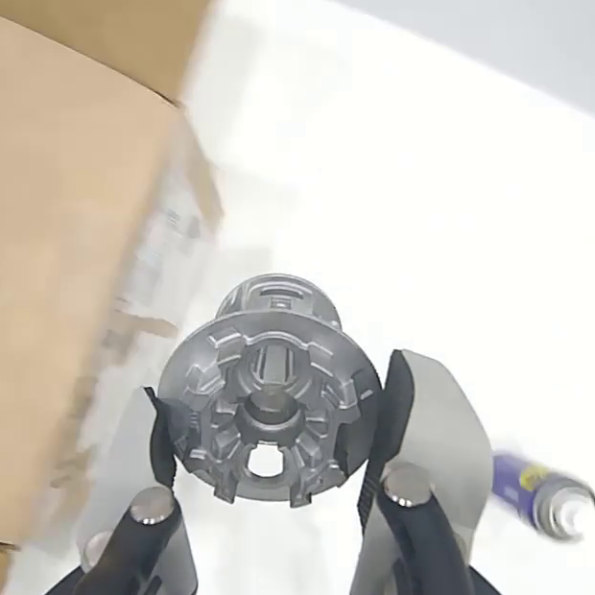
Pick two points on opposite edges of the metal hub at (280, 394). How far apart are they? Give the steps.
True size ≈ 5.1 cm
Opposite edges: (200, 478), (342, 331)
Size in the image = √((342 − 200)² + (478 − 331)²) = 204 px
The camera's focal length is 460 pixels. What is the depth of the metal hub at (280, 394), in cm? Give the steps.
Depth = focal length × true size / size in the image = 460 × 5.1 / 204 = 11.5 cm
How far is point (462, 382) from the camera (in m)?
0.386
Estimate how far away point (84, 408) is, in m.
0.245
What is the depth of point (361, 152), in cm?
38.0
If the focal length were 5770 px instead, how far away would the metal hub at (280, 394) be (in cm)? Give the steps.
Depth = focal length × true size / size in the image = 5770 × 5.1 / 204 = 144.2 cm
